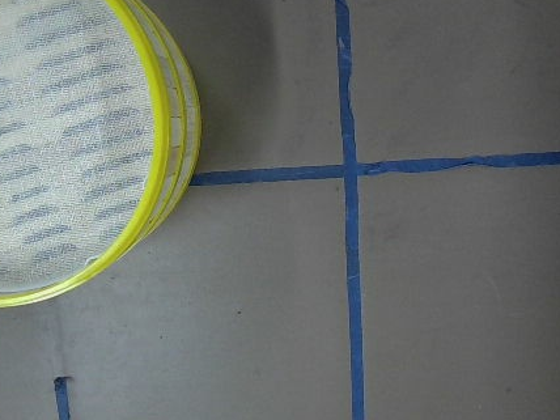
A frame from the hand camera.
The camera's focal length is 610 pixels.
What is the distance between the camera and the spot at (309, 0) (millimeters)? A rough figure will do. Digits only.
=> 453
Range to the spot at (233, 364) (millimeters)? A rough figure will do. Digits only.
=> 495
So how far is the spot at (367, 169) from the spot at (233, 364) (millimeters)? A rough figure will do. Digits only.
=> 191
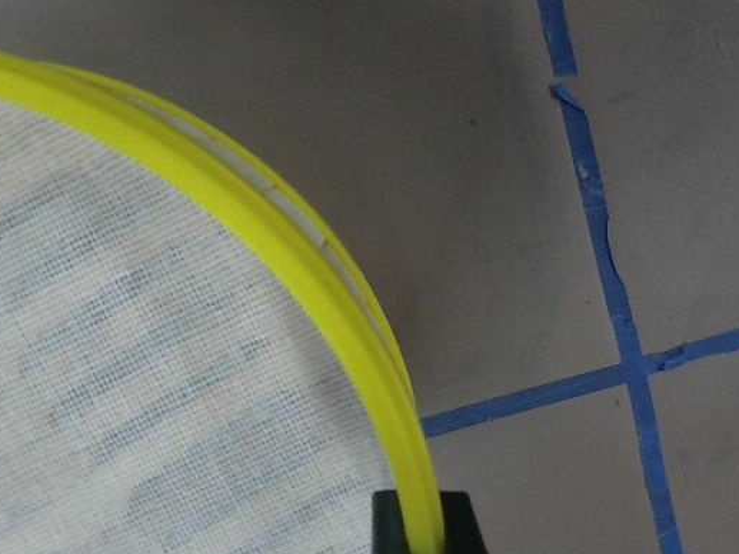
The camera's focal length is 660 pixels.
What is the distance between the camera and the spot at (573, 214) (millimeters)? A rough figure will do. Digits only.
=> 293
Range to the spot at (539, 496) (millimeters)? A rough figure will do. Digits only.
=> 312
So how far is the spot at (573, 214) from the spot at (539, 496) (millimeters)? A rough figure will do. Digits only.
=> 133
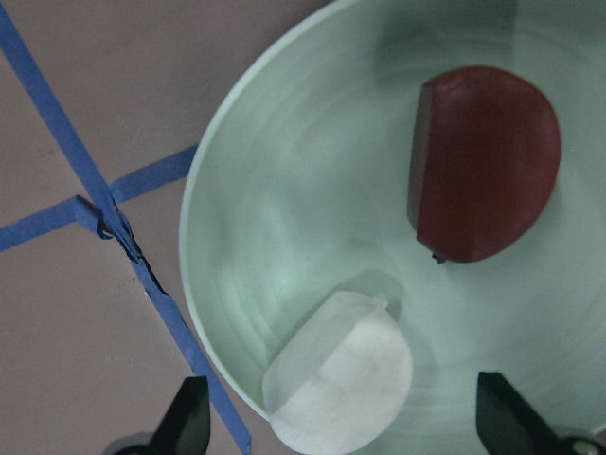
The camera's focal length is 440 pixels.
What is the distance between the camera and the spot at (215, 333) (millimeters)? A rough figure will do. Digits only.
=> 179
Range to the spot at (102, 417) (millimeters)? A rough figure will do. Digits only.
=> 231
So how far is the spot at (264, 242) from the spot at (393, 295) (millimeters)? A rough figure will do. Digits only.
=> 60
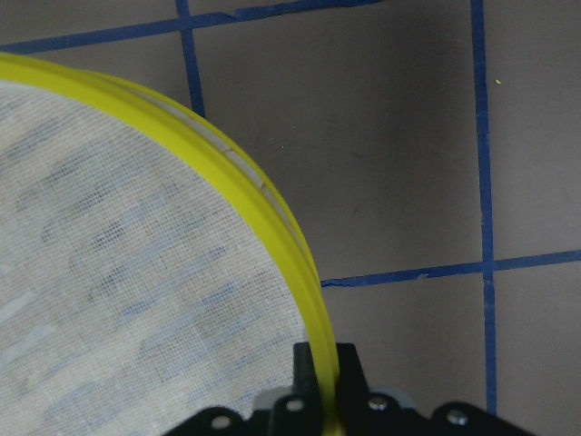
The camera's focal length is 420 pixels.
What is the distance between the camera and the spot at (38, 306) (millimeters)? A rough figure will do. Digits only.
=> 166
Range to the spot at (329, 145) (millimeters)? A rough figure will do. Digits only.
=> 363
So how far is the spot at (443, 113) from the spot at (487, 252) (millimeters)? A rough figure will do. Digits only.
=> 131
